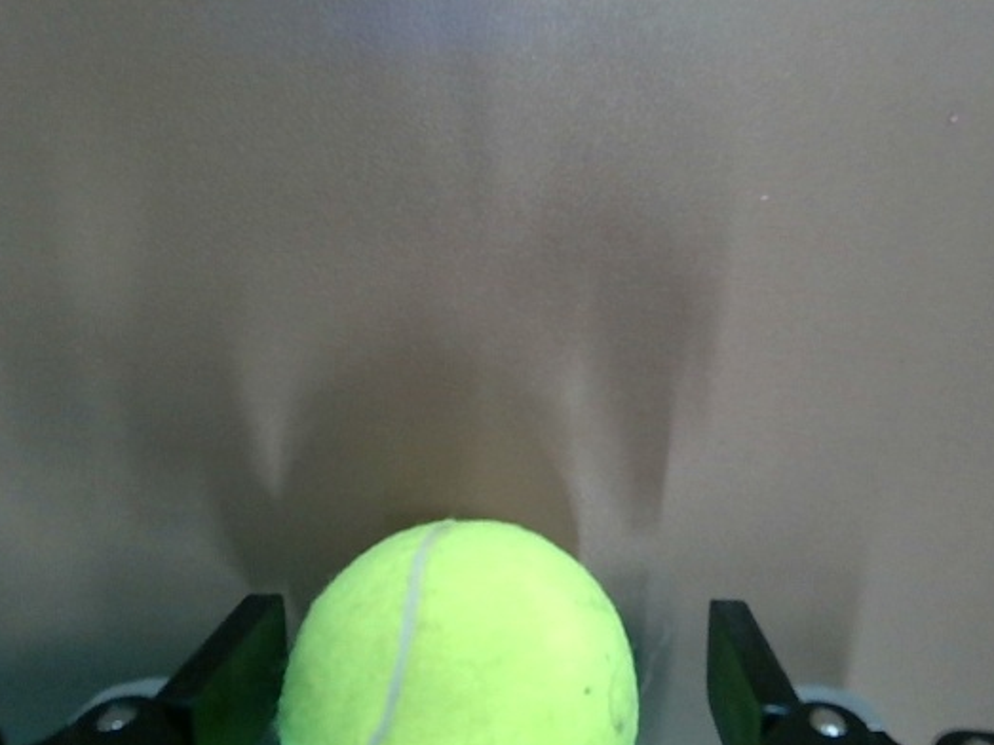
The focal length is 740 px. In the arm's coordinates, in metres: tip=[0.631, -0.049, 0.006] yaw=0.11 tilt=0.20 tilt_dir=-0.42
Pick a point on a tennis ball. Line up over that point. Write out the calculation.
Tennis ball: at (458, 668)
Where the gripper would land: (503, 618)
Error right in the image ~ -0.012 m
Error up in the image ~ 0.010 m, after correcting for the viewing angle (in raw pixels, the point is below the landing spot)
Image right, in the arm's axes = (cos(yaw), sin(yaw)) = (cos(0.11), sin(0.11)) = (0.994, 0.110)
Image up, in the arm's axes = (-sin(yaw), cos(yaw)) = (-0.110, 0.994)
Move = error right * image right + error up * image up = -0.012 * (0.994, 0.110) + 0.010 * (-0.110, 0.994) = (-0.013, 0.009) m
Goal = tip + move = (0.631, -0.049) + (-0.013, 0.009) = (0.618, -0.040) m
Distance to move = sqrt((-0.013)**2 + 0.009**2) = 0.016 m
Lined up before moving (within 0.02 m)? 0.016 < 0.02, so yes
